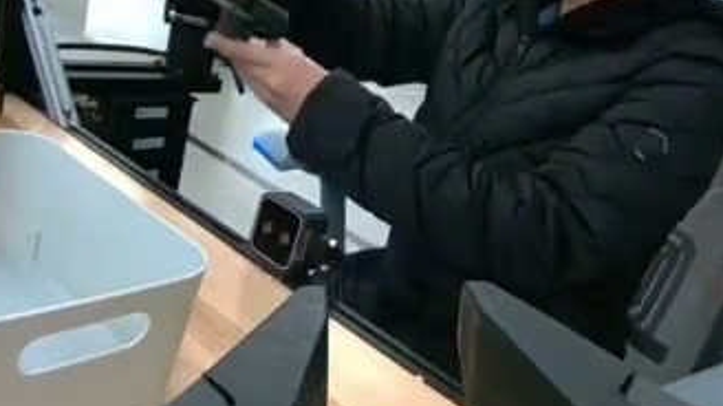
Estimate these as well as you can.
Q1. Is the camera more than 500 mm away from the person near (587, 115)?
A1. Yes

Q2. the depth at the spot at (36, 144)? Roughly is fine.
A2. Roughly 431 mm

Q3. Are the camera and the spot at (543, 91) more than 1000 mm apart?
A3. No

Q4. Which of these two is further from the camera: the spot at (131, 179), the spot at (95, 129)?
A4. The spot at (95, 129)

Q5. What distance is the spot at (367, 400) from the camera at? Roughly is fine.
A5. Roughly 412 mm

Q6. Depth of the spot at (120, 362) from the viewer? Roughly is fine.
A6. Roughly 309 mm

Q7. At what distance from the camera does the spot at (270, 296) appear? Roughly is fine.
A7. Roughly 491 mm

